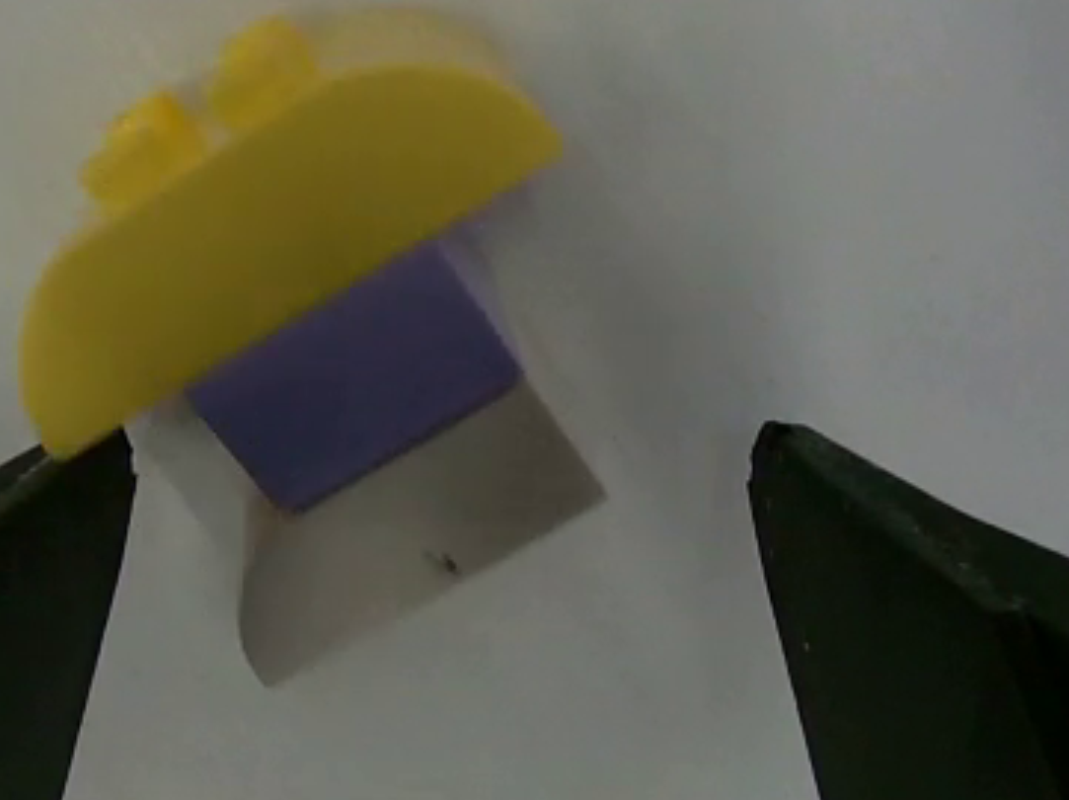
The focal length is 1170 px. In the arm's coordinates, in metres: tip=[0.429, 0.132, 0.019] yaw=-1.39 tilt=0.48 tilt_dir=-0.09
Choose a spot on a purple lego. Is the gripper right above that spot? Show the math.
Purple lego: pixel (389, 362)
Going straight down, the gripper lands at: (434, 445)
Error right in the picture ≈ -0.006 m
Error up in the picture ≈ 0.020 m
Picture right, in the arm's axes = (cos(yaw), sin(yaw)) = (cos(-1.39), sin(-1.39)) = (0.180, -0.984)
Picture up, in the arm's axes = (-sin(yaw), cos(yaw)) = (0.984, 0.180)
Move = error right × picture right + error up × picture up = -0.006 × (0.180, -0.984) + 0.020 × (0.984, 0.180) = (0.019, 0.010) m
Goal = tip + move = (0.429, 0.132) + (0.019, 0.010) = (0.448, 0.142) m
Length of the move = √(0.019² + 0.010²) = 0.021 m
Lined up (within 0.02 m)? 0.021 ≥ 0.02, so no
